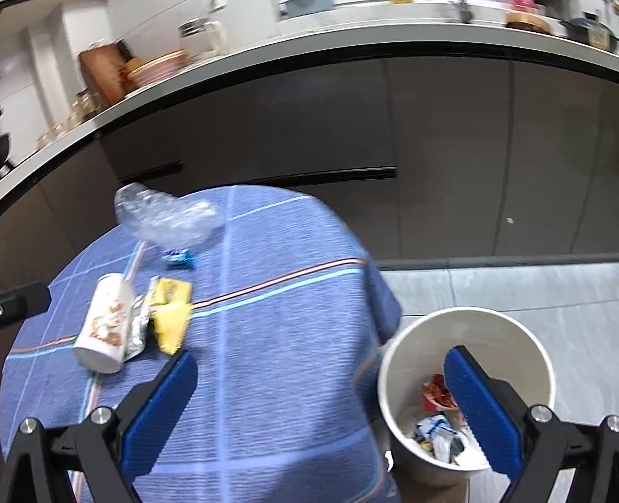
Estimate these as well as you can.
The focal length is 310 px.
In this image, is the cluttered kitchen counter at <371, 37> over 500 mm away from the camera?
Yes.
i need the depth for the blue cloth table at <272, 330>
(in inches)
9.8 in.
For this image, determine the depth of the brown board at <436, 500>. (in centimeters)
32.9 cm.
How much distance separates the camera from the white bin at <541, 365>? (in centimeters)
24.8 cm.
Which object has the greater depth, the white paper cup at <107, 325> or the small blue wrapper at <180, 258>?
The small blue wrapper.
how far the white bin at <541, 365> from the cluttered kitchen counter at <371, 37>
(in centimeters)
73.4 cm.
